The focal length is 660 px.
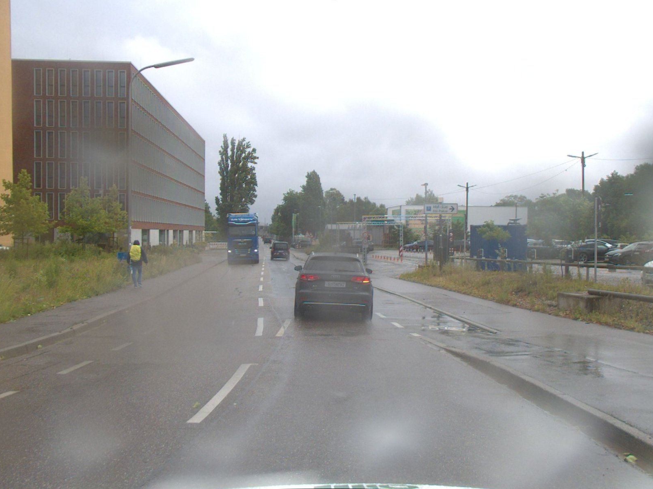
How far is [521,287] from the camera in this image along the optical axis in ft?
66.1

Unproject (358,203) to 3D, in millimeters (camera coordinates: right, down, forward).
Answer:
(1526, -1836, 30752)

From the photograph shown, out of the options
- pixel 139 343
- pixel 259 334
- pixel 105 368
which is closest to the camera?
pixel 105 368

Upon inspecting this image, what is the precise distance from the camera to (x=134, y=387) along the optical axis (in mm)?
7139

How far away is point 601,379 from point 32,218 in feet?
125

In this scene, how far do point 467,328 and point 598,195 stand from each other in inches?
326

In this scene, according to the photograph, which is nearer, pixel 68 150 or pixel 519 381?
pixel 519 381

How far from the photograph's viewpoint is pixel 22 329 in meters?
12.0

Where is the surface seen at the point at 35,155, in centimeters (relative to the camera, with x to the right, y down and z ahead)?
(-3345, -978, 7598)

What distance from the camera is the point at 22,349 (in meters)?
10.0

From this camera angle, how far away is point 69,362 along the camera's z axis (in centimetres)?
869

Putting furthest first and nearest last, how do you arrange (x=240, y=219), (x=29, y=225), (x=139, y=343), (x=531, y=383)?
(x=240, y=219) → (x=29, y=225) → (x=139, y=343) → (x=531, y=383)

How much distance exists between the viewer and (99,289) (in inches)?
850

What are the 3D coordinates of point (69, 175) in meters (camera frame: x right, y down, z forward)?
(-29.54, -7.64, 75.97)

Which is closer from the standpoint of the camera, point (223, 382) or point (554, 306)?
point (223, 382)

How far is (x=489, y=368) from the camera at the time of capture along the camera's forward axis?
851 cm

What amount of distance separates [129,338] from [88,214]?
41319mm

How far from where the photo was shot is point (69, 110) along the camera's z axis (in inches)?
2990

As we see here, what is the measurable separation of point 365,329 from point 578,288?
258 inches

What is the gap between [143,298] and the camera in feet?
65.1

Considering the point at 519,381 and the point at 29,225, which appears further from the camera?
the point at 29,225

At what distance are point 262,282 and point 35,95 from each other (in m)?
60.1

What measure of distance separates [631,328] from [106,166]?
72.0 meters
